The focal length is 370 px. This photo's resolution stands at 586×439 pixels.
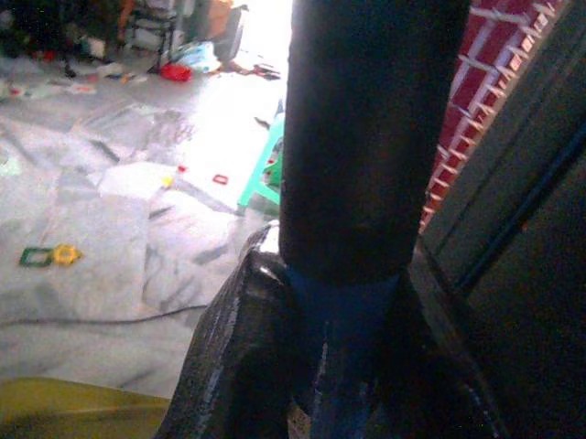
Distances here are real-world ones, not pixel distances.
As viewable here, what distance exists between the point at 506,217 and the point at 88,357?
2.952 feet

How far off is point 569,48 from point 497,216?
0.605ft

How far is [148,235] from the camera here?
4.078 feet

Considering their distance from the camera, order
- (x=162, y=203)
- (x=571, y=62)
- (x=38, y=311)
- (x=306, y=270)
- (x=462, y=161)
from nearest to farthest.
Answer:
(x=306, y=270)
(x=571, y=62)
(x=462, y=161)
(x=38, y=311)
(x=162, y=203)

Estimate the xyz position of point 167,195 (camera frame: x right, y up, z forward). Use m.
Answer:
(-0.497, 0.079, 1.464)

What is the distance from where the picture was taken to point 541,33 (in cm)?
37.4

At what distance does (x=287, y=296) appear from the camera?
66mm

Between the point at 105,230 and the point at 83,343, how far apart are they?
0.429m

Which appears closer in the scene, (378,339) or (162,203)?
(378,339)

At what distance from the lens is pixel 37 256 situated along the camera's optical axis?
1.040 metres

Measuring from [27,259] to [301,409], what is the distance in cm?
119.9

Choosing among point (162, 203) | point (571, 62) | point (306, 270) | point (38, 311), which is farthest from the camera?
point (162, 203)

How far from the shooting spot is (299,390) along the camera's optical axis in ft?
0.248

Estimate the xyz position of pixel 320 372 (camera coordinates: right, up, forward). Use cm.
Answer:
(0.5, -3.0, 7.2)

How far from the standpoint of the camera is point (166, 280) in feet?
3.645

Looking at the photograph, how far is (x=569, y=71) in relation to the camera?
36.6 cm

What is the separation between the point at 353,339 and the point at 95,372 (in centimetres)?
95.3

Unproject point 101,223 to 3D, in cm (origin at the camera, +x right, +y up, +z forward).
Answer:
(-63.3, -2.7, 122.5)

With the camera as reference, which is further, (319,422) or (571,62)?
(571,62)

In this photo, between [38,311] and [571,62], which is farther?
[38,311]

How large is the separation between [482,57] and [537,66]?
7.6 centimetres

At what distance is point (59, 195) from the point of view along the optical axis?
127.5cm

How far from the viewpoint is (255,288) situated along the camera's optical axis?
6.5cm
